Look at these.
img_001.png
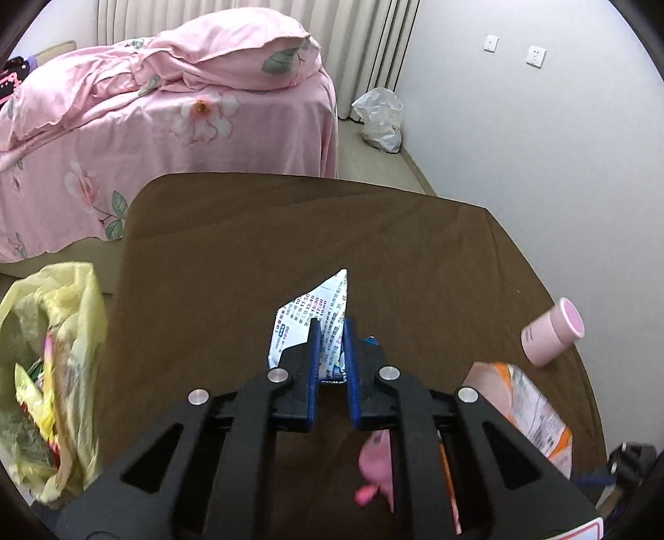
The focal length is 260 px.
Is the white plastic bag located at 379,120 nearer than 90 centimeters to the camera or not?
no

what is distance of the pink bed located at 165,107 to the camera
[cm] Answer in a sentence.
Looking through the camera, the pink bed located at 165,107 is about 25.5 centimeters away.

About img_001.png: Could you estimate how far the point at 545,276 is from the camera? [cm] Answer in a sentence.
The distance from the camera to the point at 545,276 is 60.4 centimeters.

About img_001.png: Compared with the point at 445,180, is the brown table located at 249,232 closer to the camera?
yes

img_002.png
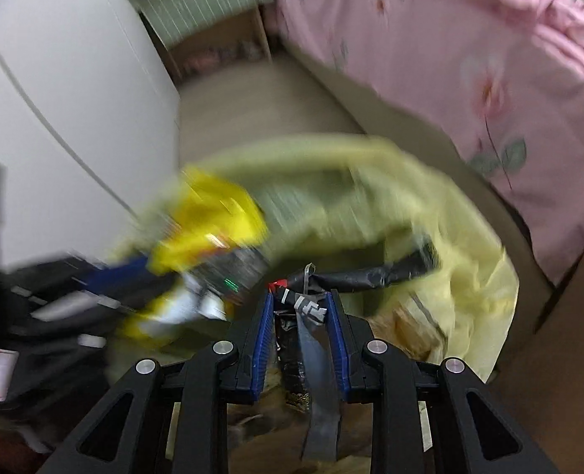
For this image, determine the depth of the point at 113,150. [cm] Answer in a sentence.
The camera is separated from the point at 113,150 by 49.7 centimeters.

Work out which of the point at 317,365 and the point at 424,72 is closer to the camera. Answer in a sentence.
When the point at 317,365 and the point at 424,72 are compared by distance to the camera, the closer is the point at 317,365.

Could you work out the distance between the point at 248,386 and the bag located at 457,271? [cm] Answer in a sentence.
The 3D distance between the point at 248,386 and the bag located at 457,271 comes to 11.7 centimeters.

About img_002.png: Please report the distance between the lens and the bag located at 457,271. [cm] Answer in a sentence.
From where the picture was taken, the bag located at 457,271 is about 11.8 centimeters away.

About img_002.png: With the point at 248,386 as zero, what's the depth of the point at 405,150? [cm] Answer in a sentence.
The additional distance from the camera to the point at 405,150, beyond the point at 248,386, is 49.5 centimeters.

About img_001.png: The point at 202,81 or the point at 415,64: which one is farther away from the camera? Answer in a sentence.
In terms of distance to the camera, between the point at 202,81 and the point at 415,64 the larger belongs to the point at 415,64.

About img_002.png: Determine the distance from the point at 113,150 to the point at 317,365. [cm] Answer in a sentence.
The point at 113,150 and the point at 317,365 sit about 65.1 centimeters from each other.

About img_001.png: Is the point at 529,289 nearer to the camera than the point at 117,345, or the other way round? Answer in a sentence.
The point at 117,345 and the point at 529,289 differ in depth, and the closer of them is the point at 117,345.

